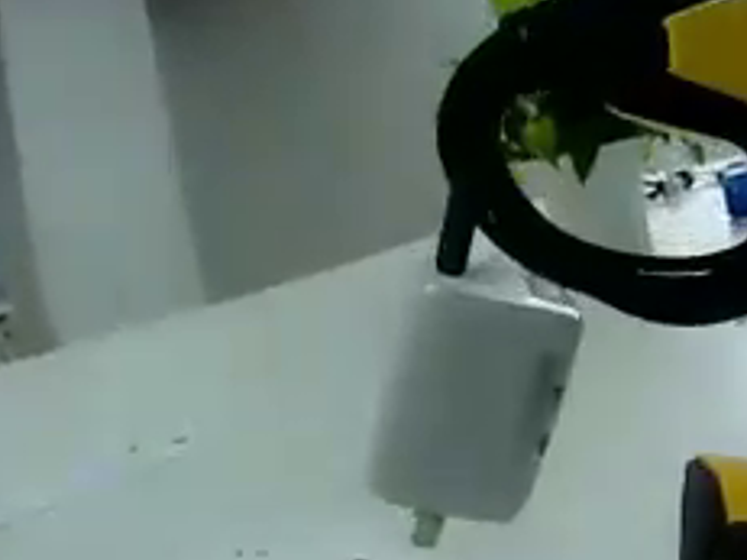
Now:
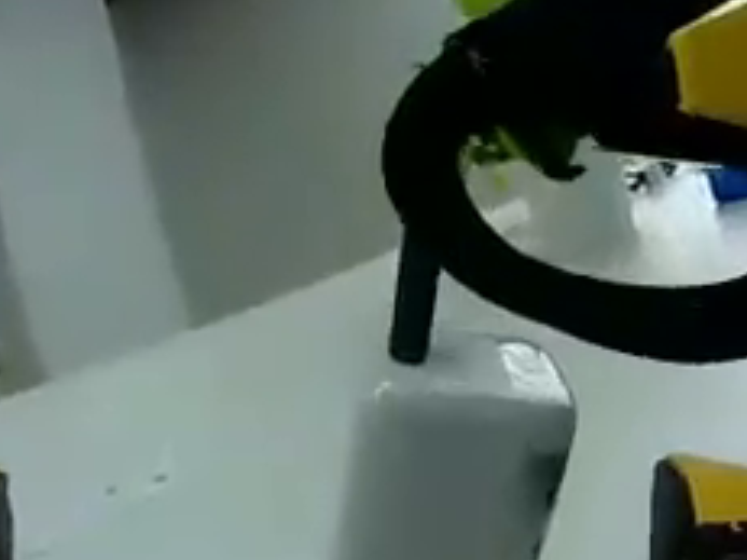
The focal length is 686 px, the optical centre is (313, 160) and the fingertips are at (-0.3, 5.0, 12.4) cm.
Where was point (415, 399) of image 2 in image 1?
[454, 298]
